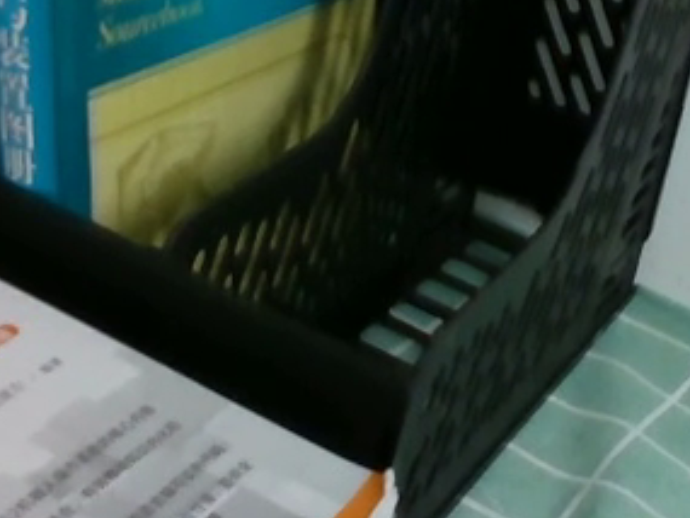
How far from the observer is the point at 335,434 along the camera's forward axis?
398 millimetres

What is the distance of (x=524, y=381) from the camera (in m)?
0.52

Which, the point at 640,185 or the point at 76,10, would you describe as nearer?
the point at 76,10

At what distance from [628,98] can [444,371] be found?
0.14 meters

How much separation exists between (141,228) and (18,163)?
0.06m

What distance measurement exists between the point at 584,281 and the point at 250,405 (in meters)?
0.18

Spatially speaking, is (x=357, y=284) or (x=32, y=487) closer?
(x=32, y=487)

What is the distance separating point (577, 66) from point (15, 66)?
27.0cm

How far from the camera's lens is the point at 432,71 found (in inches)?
21.59

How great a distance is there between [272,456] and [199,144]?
5.68 inches

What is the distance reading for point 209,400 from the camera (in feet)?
1.28

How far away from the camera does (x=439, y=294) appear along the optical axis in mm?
605

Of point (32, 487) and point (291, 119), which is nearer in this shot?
point (32, 487)

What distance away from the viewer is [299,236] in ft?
1.63

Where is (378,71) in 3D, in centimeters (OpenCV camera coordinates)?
(1.2, -6.5, 50.8)

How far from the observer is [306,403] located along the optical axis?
0.40 m

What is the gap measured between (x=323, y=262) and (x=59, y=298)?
4.84 inches

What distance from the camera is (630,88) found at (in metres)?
0.49

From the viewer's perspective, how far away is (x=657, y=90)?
0.53m

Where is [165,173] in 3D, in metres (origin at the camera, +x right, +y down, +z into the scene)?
(-0.056, -0.027, 0.474)

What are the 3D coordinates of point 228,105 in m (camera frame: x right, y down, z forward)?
(-0.038, -0.051, 0.496)
